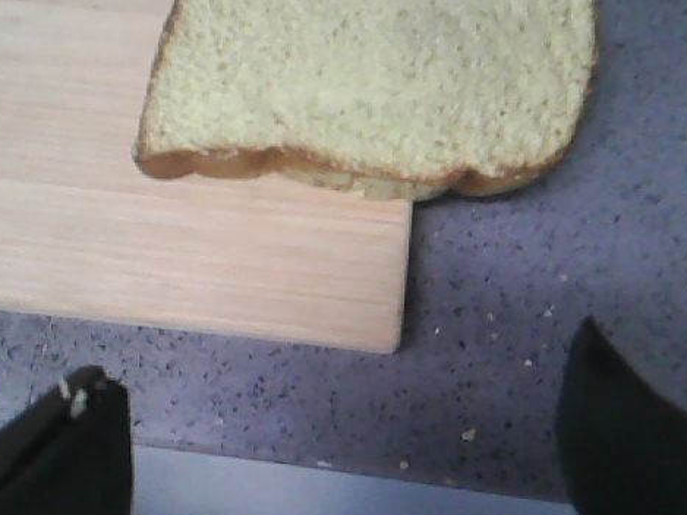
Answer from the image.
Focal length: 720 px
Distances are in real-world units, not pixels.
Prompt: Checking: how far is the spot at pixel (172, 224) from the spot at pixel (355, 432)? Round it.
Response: about 4 inches

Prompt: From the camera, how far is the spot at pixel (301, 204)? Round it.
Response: about 9 inches

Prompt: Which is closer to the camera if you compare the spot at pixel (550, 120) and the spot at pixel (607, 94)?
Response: the spot at pixel (550, 120)

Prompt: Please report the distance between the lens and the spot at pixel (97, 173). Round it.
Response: about 9 inches

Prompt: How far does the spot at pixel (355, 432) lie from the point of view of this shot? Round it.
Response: about 9 inches

